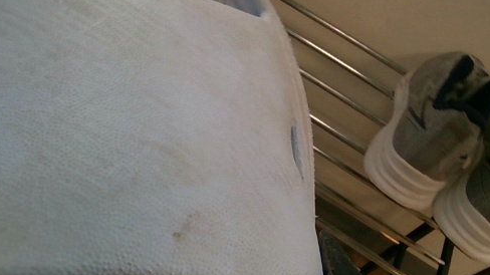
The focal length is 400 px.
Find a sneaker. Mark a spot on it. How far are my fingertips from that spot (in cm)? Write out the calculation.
Where the fingertips would meet: at (306, 243), depth ≈ 10.0 cm
Sneaker: at (448, 144), depth ≈ 36.6 cm
Ahead = object depth - fingertip depth = 36.6 - 10.0 = 26.6 cm
Right of the fingertips ≈ 15.1 cm
Down from the fingertips ≈ -3.2 cm
Distance = √(ahead² + right² + down²) = √(26.6² + 15.1² + (-3.2)²) = 30.8 cm
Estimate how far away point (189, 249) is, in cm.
5.7
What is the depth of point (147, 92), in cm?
6.5
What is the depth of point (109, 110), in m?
0.061
